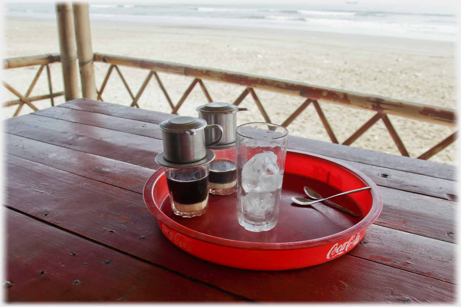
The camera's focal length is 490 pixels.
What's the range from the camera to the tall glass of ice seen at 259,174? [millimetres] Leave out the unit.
647
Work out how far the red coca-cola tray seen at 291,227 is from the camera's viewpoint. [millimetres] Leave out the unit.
669
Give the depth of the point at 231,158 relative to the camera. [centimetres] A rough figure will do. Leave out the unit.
76
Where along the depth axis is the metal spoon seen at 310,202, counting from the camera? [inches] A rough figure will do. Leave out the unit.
29
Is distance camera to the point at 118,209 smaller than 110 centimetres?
yes
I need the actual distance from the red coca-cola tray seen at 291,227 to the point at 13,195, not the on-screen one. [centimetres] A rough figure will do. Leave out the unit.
44
